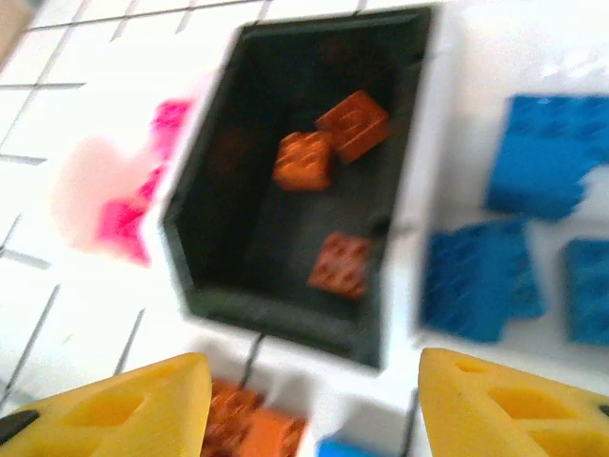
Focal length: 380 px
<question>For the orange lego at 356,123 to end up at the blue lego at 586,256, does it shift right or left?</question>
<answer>Right.</answer>
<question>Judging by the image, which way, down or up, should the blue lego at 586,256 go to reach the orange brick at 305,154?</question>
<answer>Up.</answer>
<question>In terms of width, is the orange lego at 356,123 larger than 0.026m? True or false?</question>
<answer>True.</answer>
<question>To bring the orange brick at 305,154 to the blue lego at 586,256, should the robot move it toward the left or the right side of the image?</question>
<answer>Right.</answer>
